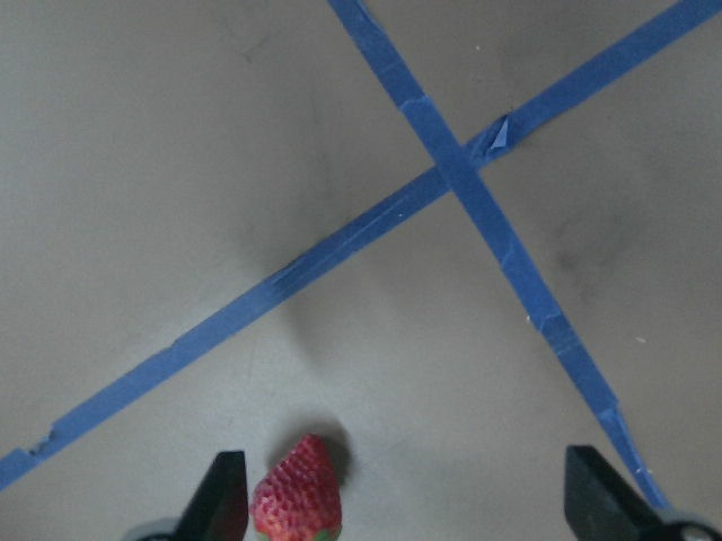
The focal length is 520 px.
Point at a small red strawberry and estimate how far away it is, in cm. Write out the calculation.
Pixel: (297, 498)
Endpoints: (256, 487), (337, 487)
Apparent size = 337 − 256 = 81 px
True size ≈ 2.7 cm
Depth = focal length × true size ÷ apparent size = 520 × 2.7 ÷ 81 = 17.3 cm
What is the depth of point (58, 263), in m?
0.184
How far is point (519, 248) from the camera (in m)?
0.177
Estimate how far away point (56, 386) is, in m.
0.191
